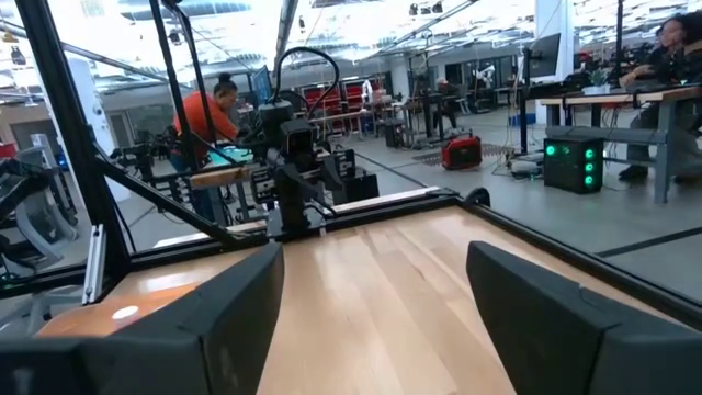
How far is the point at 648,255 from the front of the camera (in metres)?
2.017

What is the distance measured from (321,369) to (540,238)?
0.399 m

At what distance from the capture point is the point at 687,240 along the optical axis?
6.918ft

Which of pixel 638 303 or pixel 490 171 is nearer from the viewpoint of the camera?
pixel 638 303

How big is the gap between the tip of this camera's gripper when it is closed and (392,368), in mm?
292

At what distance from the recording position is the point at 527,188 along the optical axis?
357.6cm

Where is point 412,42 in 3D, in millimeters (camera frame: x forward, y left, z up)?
(5265, -939, 2278)

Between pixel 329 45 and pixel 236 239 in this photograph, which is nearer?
pixel 236 239

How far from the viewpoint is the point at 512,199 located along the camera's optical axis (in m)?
3.339

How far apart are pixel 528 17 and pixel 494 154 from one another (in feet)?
6.751

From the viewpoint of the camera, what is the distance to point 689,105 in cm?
276.2

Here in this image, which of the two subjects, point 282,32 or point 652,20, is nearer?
point 652,20

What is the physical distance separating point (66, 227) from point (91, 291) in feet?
8.322

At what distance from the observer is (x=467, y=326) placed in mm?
399

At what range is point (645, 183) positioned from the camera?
3.183 metres

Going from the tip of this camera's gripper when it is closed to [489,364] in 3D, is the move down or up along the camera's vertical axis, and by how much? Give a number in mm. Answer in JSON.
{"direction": "down", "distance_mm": 144}

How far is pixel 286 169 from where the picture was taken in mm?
565

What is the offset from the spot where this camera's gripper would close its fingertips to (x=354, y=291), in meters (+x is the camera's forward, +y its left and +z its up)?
(0.408, 0.003, -0.121)

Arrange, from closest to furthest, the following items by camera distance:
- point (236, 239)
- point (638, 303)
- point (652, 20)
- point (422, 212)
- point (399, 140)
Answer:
1. point (638, 303)
2. point (236, 239)
3. point (422, 212)
4. point (652, 20)
5. point (399, 140)

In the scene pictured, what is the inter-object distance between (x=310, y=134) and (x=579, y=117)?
406.1 cm

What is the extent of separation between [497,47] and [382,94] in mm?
1860

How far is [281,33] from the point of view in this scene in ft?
15.999

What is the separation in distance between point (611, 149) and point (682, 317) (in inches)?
160.43

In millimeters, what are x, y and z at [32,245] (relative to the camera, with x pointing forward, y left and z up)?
(2192, 1981, -312)

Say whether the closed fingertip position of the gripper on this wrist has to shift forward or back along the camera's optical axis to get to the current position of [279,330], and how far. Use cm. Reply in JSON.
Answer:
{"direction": "forward", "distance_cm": 33.7}

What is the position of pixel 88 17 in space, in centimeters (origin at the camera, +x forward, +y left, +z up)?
(428.8, 319.3, 217.6)

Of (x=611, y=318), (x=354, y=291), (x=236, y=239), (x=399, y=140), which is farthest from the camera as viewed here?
(x=399, y=140)
